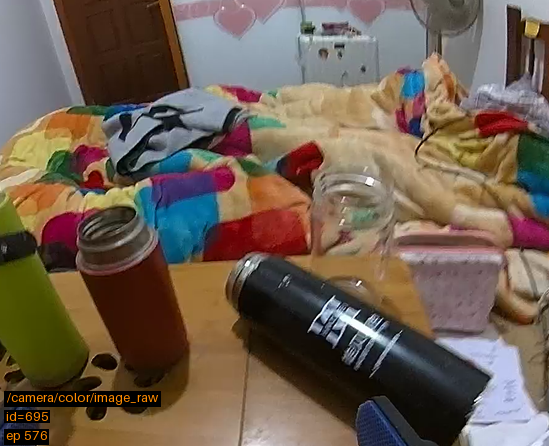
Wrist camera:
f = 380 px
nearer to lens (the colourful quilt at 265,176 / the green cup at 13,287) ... The green cup
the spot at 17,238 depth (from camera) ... 21 cm
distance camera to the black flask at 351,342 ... 23 cm
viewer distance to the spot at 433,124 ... 80 cm
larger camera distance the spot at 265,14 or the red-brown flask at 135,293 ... The spot at 265,14
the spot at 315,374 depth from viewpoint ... 27 cm
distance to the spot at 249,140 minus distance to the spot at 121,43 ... -161 cm
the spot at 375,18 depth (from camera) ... 192 cm
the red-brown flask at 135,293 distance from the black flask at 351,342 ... 14 cm
